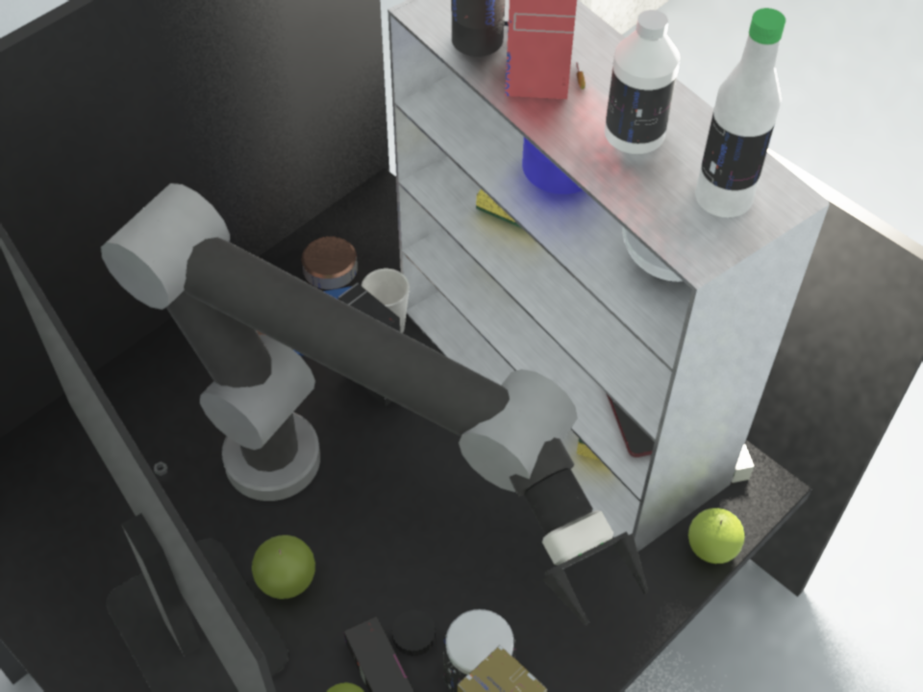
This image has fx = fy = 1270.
A string stretched from the jar at x=473, y=643 to the surface at x=907, y=573 would measure 119 centimeters.
The monitor at x=162, y=550 lies at roughly 141 centimeters from the camera.
Along the depth axis, the can at x=329, y=262 lies beyond the jar at x=473, y=643 by 44 centimeters.
The actual distance between the monitor at x=162, y=550 and the surface at x=271, y=256 is close to 72 centimeters.
Along the optical axis, the surface at x=271, y=256 is offset behind the surface at x=220, y=3 by 39 centimeters.
The depth of the bottle at x=742, y=122 is 120 centimeters.
The scene depth at the surface at x=51, y=656 is 163 centimeters.
